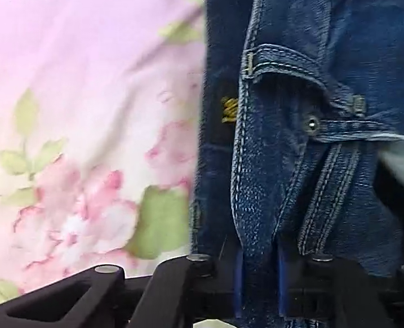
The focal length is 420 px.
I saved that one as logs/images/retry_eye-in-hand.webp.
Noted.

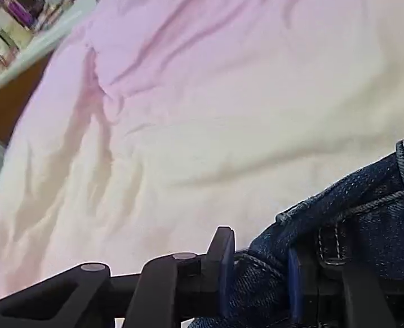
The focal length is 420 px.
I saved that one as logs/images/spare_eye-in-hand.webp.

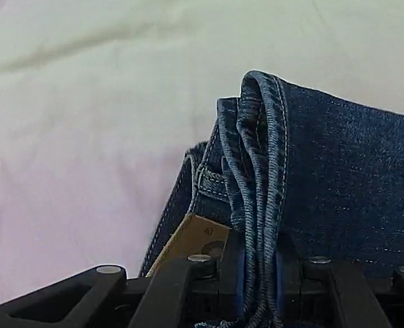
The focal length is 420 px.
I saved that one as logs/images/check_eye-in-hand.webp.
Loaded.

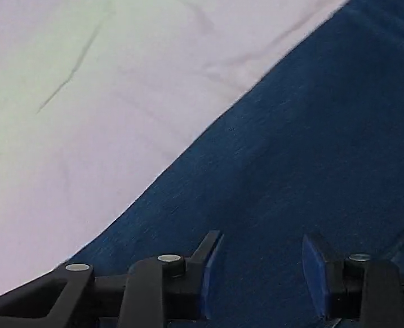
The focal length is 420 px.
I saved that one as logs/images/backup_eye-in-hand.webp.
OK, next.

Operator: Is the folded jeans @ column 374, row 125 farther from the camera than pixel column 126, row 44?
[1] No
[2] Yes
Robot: 1
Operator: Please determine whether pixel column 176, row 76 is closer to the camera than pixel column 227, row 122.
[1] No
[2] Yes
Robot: 1
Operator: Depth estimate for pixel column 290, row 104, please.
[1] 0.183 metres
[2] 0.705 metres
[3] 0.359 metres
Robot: 3
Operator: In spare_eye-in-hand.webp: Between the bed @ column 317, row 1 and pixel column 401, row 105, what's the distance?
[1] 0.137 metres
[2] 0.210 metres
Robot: 1
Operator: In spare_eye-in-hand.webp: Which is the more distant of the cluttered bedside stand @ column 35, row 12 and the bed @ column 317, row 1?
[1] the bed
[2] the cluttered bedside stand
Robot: 2
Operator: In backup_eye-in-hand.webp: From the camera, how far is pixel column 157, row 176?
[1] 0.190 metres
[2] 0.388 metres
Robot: 2
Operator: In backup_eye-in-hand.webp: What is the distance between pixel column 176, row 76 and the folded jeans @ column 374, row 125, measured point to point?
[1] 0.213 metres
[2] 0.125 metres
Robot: 1
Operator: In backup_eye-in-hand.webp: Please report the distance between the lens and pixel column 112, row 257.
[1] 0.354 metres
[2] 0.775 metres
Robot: 1
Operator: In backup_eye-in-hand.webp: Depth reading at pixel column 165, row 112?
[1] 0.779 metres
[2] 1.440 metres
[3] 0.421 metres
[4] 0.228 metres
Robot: 3
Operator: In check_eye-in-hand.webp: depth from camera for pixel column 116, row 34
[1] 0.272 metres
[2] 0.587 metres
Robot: 1
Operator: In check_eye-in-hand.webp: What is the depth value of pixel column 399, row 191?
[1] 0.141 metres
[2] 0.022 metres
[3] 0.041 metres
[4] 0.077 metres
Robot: 1
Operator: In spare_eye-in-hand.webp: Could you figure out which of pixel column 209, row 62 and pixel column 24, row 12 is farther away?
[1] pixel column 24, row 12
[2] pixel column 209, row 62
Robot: 1
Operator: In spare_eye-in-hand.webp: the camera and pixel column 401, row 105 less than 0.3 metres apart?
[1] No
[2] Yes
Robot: 2
